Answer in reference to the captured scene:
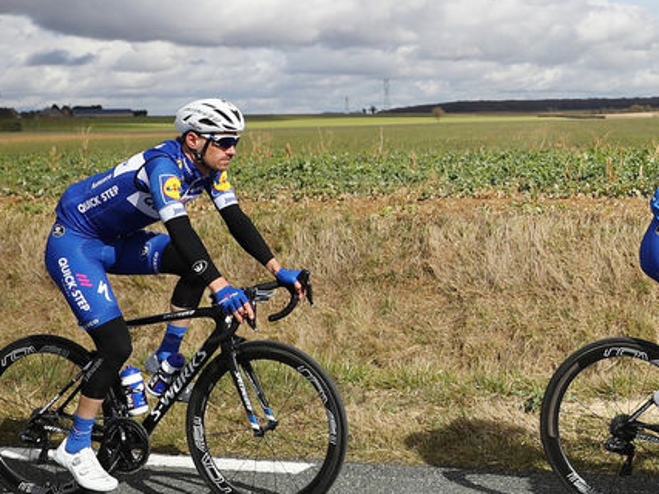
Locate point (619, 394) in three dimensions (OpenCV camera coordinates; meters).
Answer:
(1.57, 0.80, 5.17)

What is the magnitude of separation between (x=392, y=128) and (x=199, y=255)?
201 feet

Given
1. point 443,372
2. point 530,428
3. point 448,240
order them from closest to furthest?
point 530,428
point 443,372
point 448,240

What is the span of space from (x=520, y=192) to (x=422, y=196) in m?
1.55

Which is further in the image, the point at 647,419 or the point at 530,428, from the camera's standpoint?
the point at 530,428

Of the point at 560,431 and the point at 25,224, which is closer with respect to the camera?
the point at 560,431

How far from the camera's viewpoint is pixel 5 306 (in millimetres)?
12712

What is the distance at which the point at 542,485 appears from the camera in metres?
5.35

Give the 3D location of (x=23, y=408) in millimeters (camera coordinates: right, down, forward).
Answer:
(-1762, 948, 5986)

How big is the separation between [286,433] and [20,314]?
800cm

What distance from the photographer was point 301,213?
1302 cm

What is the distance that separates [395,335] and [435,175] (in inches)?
265

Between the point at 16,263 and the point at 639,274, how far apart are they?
7857 millimetres

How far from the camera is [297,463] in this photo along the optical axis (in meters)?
5.35

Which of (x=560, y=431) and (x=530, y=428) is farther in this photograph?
(x=530, y=428)

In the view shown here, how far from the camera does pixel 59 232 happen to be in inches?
228

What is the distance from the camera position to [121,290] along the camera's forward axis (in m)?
12.4

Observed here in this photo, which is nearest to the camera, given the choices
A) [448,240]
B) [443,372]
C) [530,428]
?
[530,428]

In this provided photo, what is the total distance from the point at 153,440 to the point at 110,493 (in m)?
0.88

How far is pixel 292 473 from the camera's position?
210 inches

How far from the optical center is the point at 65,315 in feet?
40.3

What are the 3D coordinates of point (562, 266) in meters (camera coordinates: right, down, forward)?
(2.52, 0.21, 10.47)

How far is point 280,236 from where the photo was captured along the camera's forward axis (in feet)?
40.7
